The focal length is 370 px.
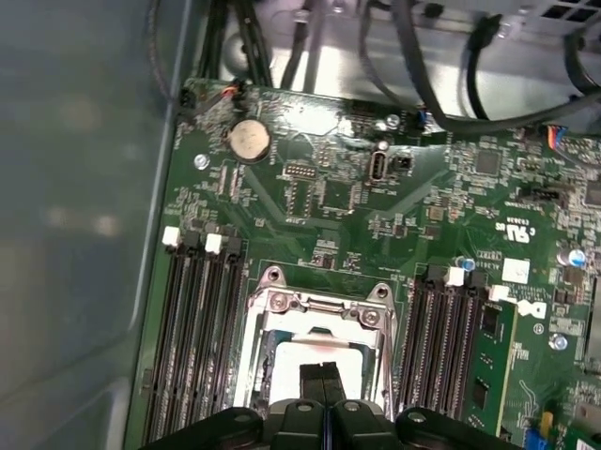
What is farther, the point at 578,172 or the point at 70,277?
the point at 578,172

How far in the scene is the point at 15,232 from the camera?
0.331 ft

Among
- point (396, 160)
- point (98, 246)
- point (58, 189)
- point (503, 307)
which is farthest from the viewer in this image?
point (396, 160)

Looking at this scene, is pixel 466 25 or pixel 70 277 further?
pixel 466 25

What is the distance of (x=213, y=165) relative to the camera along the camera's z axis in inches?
7.62

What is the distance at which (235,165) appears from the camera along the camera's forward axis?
193mm

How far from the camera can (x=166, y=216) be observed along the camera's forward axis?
19.3 cm

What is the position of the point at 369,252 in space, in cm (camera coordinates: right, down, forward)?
(3.6, 1.2, 19.1)

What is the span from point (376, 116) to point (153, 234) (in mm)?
129

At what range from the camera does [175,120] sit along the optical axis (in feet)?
0.632

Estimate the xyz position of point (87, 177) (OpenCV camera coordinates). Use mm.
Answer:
(-74, -18, 130)

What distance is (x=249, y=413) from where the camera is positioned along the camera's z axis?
10.0 centimetres

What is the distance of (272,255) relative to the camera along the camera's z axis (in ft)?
0.629

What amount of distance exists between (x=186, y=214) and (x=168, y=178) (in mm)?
21

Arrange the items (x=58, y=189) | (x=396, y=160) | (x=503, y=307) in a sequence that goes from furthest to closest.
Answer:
(x=396, y=160) → (x=503, y=307) → (x=58, y=189)

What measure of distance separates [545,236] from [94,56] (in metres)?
0.215

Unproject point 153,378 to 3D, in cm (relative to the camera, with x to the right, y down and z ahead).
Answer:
(-7.4, 7.6, 18.9)

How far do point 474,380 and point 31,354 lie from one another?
18.2cm

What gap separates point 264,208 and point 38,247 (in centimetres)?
10.3

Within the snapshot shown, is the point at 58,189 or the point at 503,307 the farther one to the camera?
the point at 503,307

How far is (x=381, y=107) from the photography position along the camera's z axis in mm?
193

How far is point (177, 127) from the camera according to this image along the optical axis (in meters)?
0.195

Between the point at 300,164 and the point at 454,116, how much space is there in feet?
0.292
